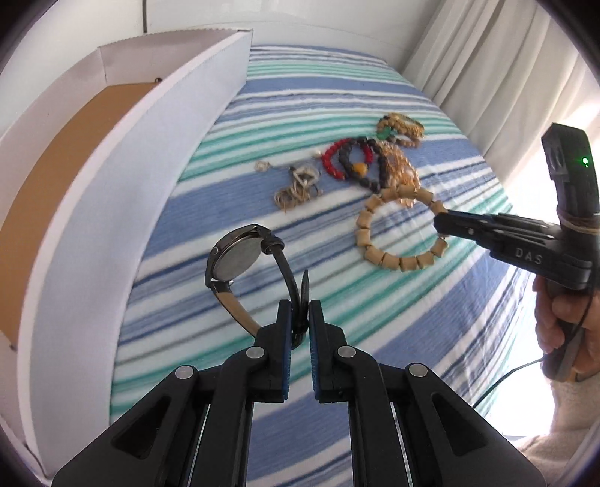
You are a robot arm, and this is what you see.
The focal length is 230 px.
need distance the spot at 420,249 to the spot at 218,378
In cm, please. It's about 22 cm.
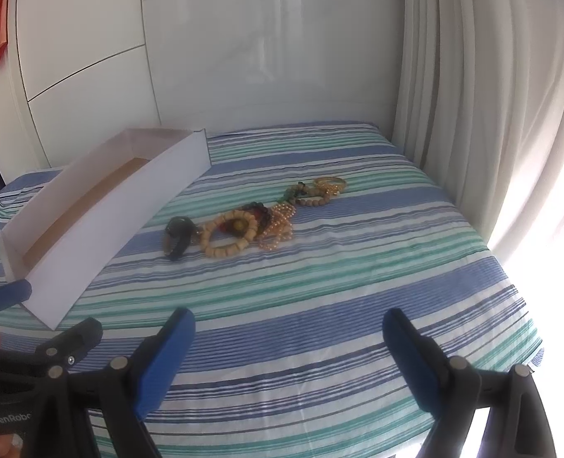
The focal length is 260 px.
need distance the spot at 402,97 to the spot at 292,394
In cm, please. It's about 74 cm.
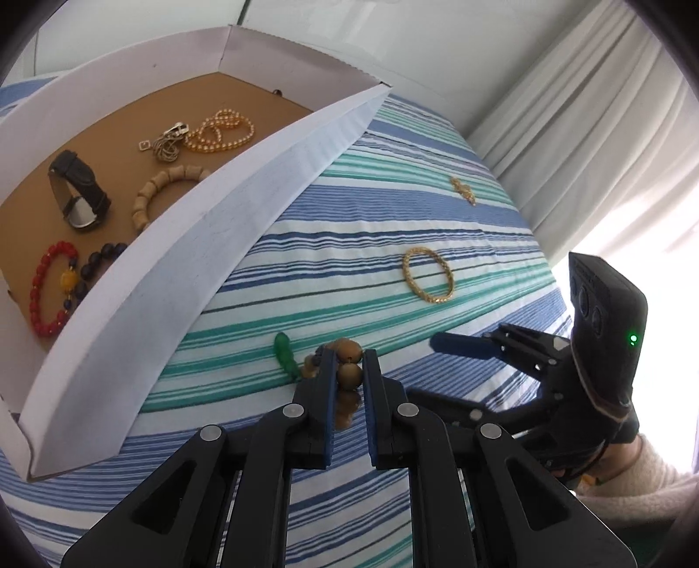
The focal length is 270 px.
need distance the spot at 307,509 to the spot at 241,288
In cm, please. It's about 17 cm.
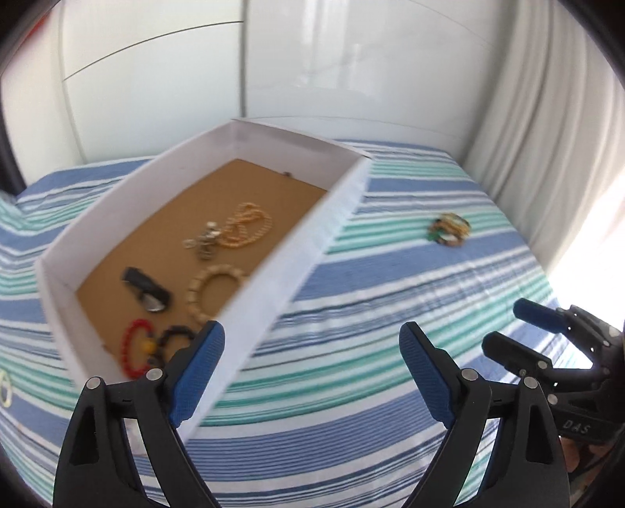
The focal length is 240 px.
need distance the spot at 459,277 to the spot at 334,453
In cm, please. It's about 32 cm.
